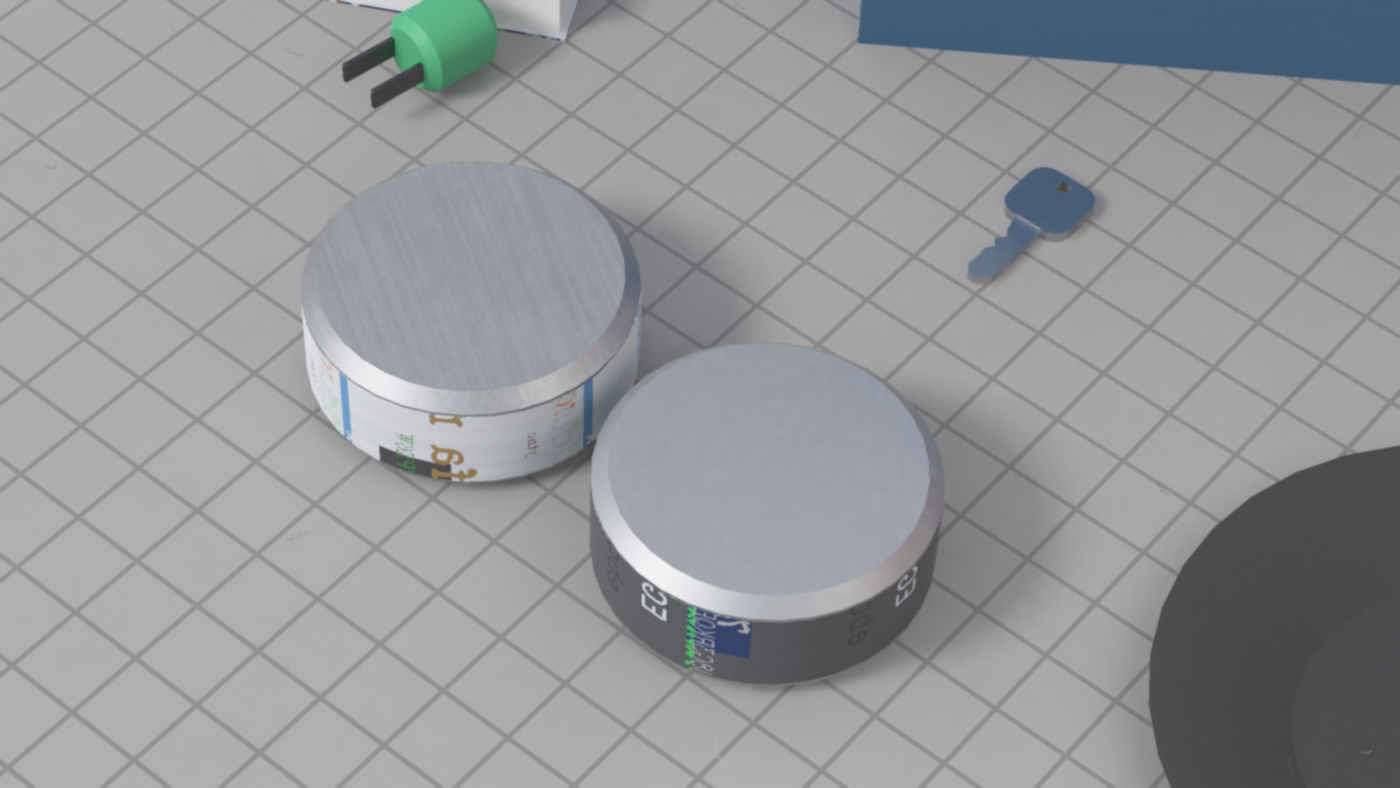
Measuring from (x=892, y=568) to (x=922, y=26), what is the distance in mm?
210

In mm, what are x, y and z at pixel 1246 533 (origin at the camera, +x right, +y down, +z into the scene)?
(133, 34, 818)

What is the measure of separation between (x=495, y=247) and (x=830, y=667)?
13.9 centimetres

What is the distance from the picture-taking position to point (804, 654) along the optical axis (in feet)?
2.59

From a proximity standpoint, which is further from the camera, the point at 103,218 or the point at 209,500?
the point at 103,218

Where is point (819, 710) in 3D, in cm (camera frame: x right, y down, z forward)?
(2.8, 7.5, 79.9)

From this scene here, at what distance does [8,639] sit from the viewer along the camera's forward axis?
805mm

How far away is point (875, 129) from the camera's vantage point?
3.029ft

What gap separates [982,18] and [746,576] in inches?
8.77

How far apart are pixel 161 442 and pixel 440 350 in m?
0.08

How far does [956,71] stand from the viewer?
939mm

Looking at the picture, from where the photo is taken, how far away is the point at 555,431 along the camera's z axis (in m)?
0.83

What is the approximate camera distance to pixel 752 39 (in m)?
0.94

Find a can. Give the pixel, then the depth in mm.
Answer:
(471, 321), 828 mm

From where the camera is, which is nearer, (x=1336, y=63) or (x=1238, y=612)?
(x=1238, y=612)

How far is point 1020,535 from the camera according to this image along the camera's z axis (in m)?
0.83

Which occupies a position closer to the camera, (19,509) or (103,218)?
(19,509)

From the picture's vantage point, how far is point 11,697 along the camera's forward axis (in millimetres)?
794
